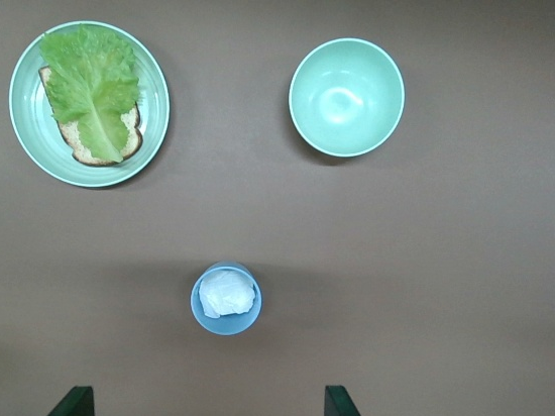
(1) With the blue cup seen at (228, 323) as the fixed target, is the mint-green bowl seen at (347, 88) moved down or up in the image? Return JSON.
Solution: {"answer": "down"}
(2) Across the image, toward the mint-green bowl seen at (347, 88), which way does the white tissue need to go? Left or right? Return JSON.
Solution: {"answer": "right"}
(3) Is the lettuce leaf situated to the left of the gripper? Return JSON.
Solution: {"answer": true}
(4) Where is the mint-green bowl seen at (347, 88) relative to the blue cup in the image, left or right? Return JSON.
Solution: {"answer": "right"}
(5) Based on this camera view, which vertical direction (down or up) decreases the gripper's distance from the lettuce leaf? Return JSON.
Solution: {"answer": "up"}
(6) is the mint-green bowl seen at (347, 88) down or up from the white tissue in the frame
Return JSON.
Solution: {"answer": "up"}
